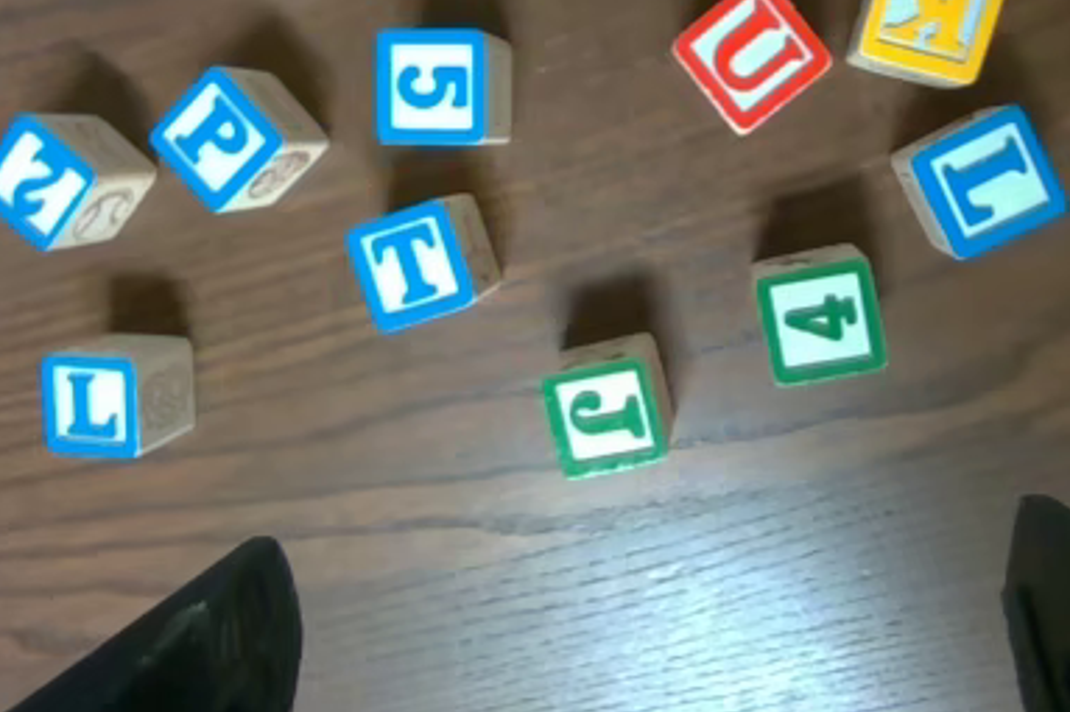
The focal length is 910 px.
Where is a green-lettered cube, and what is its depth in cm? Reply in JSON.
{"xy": [817, 283], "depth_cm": 23.5}
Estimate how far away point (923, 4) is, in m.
0.223
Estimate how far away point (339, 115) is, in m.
0.276
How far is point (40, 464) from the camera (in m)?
0.304
